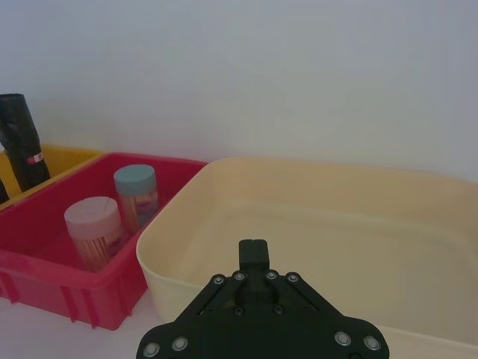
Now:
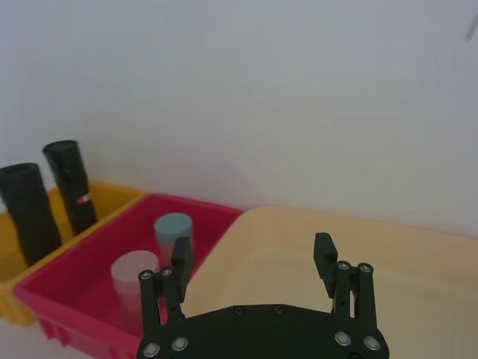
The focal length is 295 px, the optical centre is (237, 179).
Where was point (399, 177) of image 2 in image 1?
[364, 117]
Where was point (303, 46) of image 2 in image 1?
out of view
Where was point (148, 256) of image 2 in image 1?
[106, 200]
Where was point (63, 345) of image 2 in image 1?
[12, 301]
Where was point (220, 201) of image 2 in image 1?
[185, 156]
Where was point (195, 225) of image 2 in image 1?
[159, 182]
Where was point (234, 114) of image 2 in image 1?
[196, 58]
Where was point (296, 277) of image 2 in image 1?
[266, 226]
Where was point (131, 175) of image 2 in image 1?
[89, 135]
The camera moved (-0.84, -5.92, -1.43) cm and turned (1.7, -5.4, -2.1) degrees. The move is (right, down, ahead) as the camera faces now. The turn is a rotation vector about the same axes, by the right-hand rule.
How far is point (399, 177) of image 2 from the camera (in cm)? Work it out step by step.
In image 1: (364, 117)
Lens distortion: small
With the camera's turn undone = (364, 117) rotated by (-1.7, 5.4, 2.1) degrees = (400, 129)
Disparity in y = 129 - 177 = -48 px
Pixels from centre = 129 - 179 = -50 px
Depth = (focal length · move down - pixels from centre · move ahead) / disparity = (295 · (-5.92) - (-50) · (-1.43)) / (-48) = (-1746.4 - 71.5) / (-48) = -1817.9 / (-48) = 37.9 cm
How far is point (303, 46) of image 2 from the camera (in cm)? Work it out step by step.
In image 1: out of view, so can't triangulate
Depth ≈ 34.4 cm
